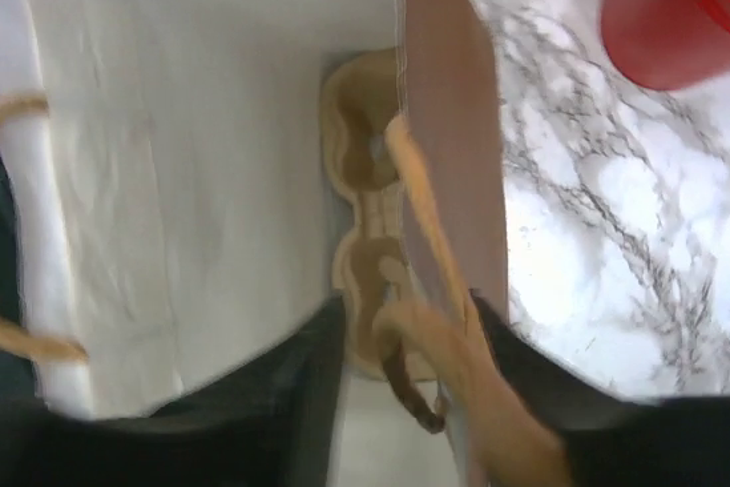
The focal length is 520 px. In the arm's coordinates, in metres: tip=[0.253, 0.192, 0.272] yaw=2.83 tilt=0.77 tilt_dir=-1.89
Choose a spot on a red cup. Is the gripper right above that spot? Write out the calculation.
Red cup: pixel (674, 29)
Where the gripper would land: (417, 232)
Error right in the image ≈ 0.151 m
Error up in the image ≈ 0.124 m
Image right, in the arm's axes = (cos(yaw), sin(yaw)) = (cos(2.83), sin(2.83)) = (-0.952, 0.307)
Image up, in the arm's axes = (-sin(yaw), cos(yaw)) = (-0.307, -0.952)
Move = error right × image right + error up × image up = 0.151 × (-0.952, 0.307) + 0.124 × (-0.307, -0.952) = (-0.182, -0.072) m
New position = tip + move = (0.253, 0.192) + (-0.182, -0.072) = (0.071, 0.120) m
Distance to move = √((-0.182)² + (-0.072)²) = 0.196 m
Lined up (within 0.02 m)? 0.196 ≥ 0.02, so no
